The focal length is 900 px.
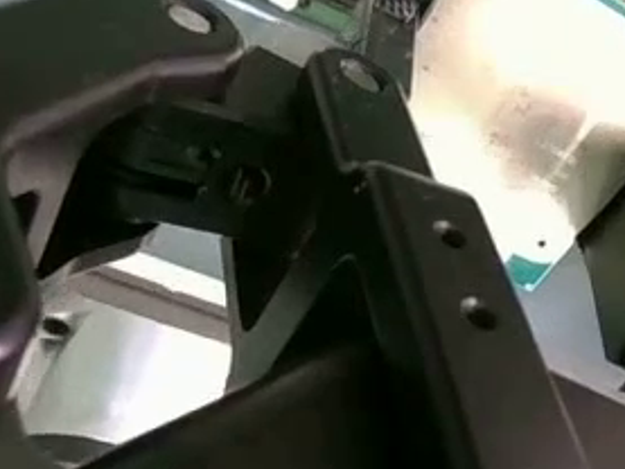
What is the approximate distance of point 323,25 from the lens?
33.0 centimetres

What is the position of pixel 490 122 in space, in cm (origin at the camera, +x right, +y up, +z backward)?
(3.0, 1.9, -15.2)

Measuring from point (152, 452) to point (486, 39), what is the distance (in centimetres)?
10.0

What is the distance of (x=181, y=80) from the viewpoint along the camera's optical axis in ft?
0.352

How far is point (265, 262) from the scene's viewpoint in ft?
0.402

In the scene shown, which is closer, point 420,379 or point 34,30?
point 420,379

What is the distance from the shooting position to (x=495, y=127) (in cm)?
15.2

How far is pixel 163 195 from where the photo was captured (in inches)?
4.60

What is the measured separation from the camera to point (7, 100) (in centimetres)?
8.7

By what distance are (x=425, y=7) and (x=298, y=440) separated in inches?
3.80

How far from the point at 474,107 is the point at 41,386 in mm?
323

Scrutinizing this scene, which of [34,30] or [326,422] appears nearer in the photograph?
[326,422]

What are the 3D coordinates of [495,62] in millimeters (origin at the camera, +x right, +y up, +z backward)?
(30, 29, -148)

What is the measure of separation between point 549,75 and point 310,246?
64 mm

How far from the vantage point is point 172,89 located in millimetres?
107

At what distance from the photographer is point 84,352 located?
42.2 centimetres

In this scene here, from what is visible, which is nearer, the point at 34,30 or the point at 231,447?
the point at 231,447

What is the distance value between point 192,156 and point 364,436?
0.050m

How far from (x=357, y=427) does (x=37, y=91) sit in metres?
0.044

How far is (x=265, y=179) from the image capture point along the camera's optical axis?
0.118 m

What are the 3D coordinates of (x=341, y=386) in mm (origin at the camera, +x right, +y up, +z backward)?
(3, -14, -80)
